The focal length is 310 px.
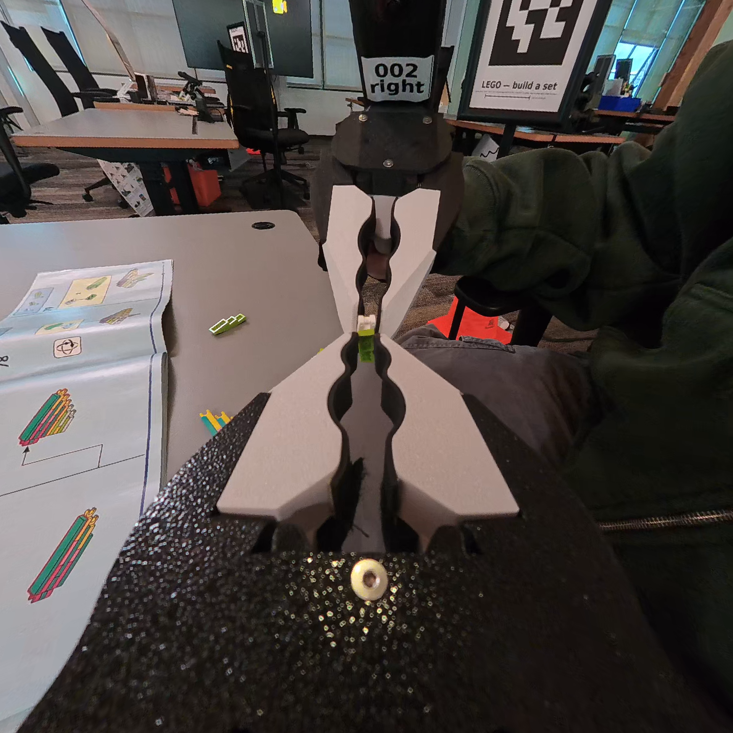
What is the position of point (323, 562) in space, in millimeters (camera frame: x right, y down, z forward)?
(-7, 33, 52)

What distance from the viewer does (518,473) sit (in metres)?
0.072

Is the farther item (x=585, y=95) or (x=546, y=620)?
(x=585, y=95)

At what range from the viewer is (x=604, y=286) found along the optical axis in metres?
0.282

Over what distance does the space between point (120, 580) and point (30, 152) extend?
644.7 centimetres

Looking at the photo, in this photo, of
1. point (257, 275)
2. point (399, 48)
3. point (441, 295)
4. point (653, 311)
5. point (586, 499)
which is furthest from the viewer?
point (441, 295)

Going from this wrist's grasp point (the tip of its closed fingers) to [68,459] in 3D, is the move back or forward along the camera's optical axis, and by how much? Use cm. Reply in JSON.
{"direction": "forward", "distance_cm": 2.2}

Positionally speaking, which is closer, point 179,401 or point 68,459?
point 68,459

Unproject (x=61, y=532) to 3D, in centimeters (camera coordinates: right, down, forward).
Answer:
(-14.6, 8.0, 14.8)

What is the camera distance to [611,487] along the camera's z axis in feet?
0.731

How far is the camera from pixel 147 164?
4.251ft

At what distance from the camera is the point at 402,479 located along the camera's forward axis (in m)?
0.070

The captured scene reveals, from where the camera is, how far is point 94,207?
2.526 metres

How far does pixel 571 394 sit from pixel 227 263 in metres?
0.437

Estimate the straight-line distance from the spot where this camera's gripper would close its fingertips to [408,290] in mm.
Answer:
36

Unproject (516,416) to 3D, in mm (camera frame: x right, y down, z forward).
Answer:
(176, 59, 362)

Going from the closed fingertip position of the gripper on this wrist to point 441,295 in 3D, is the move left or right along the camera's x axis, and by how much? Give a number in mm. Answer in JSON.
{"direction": "right", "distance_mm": 424}

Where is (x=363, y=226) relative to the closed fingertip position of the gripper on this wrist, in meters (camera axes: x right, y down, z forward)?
(-0.002, -0.065, 0.024)

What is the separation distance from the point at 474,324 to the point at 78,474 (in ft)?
4.423

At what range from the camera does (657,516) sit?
19.2cm

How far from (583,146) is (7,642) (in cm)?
298.0

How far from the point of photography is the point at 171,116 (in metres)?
1.758

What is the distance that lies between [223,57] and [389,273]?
3.460 meters

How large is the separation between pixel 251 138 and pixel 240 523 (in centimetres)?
331.9

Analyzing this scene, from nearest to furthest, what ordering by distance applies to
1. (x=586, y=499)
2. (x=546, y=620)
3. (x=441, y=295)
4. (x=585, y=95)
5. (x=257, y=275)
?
1. (x=546, y=620)
2. (x=586, y=499)
3. (x=257, y=275)
4. (x=441, y=295)
5. (x=585, y=95)

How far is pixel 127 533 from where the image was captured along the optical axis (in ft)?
0.489

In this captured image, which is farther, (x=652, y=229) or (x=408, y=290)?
(x=652, y=229)
